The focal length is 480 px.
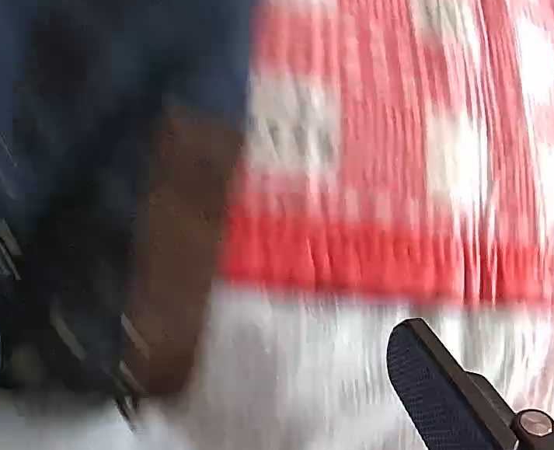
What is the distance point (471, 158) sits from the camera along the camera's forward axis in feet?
0.628

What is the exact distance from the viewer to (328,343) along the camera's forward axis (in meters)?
0.154

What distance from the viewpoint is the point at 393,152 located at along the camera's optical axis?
0.179 meters

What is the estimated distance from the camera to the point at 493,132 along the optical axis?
19.9 cm

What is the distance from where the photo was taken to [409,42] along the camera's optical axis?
196 millimetres

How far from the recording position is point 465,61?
0.672 ft

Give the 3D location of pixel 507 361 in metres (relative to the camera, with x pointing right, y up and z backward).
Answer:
(0.093, -0.055, -0.172)

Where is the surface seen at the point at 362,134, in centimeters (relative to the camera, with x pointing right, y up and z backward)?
(3.2, 3.3, -17.6)

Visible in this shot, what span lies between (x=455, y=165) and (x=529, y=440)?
0.136 m

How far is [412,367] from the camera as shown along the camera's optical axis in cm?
10.8

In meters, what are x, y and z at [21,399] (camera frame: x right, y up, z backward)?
(-0.070, -0.052, -0.118)

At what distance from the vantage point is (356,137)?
0.575 feet

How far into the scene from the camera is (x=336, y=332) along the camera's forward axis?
0.156 m

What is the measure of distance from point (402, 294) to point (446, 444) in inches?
3.23
